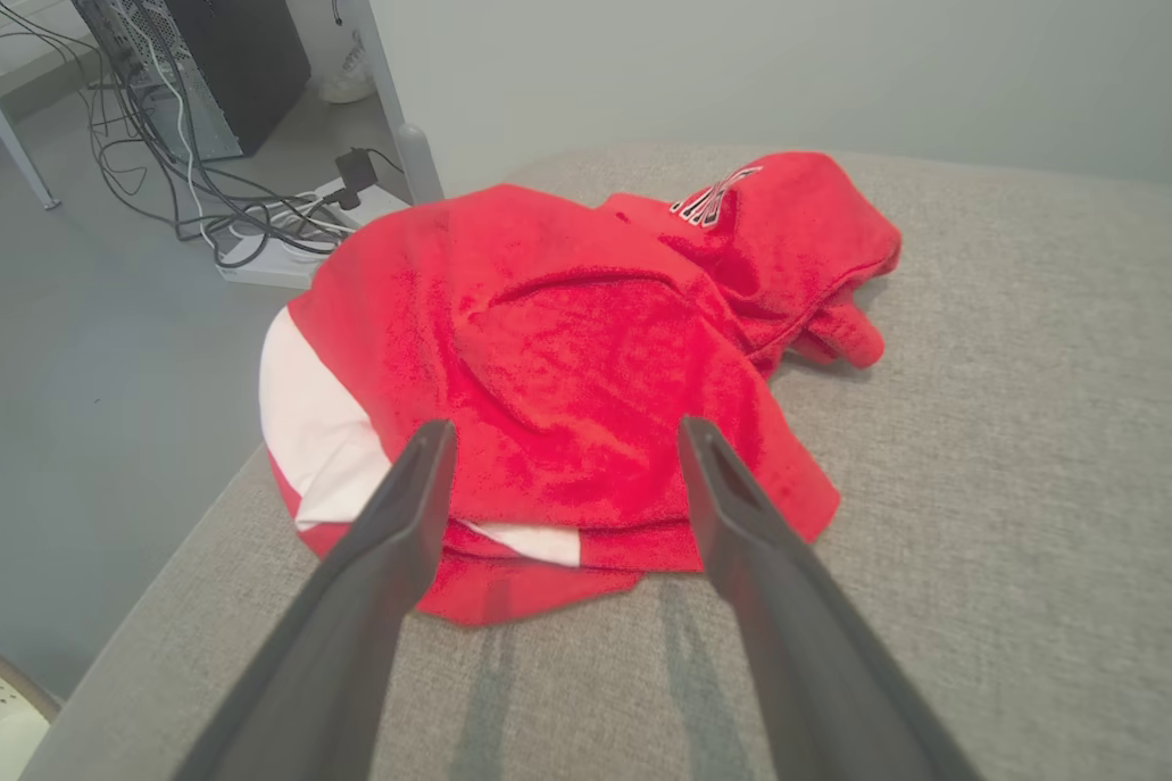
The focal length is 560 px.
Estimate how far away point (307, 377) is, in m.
0.236
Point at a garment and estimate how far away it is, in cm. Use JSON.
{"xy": [517, 313], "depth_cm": 18.8}
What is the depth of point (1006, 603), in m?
0.140
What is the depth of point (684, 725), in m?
0.135
